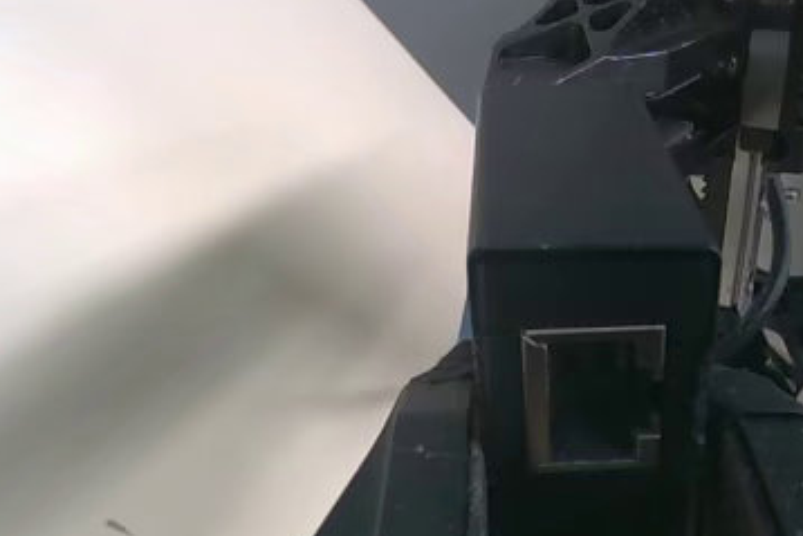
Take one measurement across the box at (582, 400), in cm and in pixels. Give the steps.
Real size ≈ 1.8 cm
Opposite edges: (478, 400), (696, 400)
Apparent size = 696 - 478 = 218 px
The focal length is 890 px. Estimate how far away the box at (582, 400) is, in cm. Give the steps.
Distance from the camera = focal length * real size / apparent size = 890 * 1.8 / 218 = 7.3 cm
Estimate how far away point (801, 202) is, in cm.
27.0
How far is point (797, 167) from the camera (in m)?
0.159
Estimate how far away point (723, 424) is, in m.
0.078
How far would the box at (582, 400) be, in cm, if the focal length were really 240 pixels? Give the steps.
Distance from the camera = focal length * real size / apparent size = 240 * 1.8 / 218 = 2.0 cm
